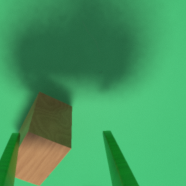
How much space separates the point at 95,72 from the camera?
18.5cm

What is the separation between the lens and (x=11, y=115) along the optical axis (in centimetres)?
20.4

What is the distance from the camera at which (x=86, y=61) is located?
178 millimetres

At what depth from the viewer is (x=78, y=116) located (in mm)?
211

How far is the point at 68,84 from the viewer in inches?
7.44

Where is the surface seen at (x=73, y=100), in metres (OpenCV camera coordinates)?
(-0.019, 0.008, 0.200)

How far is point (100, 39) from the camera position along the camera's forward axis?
169 mm

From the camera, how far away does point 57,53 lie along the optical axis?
6.77 inches

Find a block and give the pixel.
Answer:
[43, 139]

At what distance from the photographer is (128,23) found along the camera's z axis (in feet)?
0.54
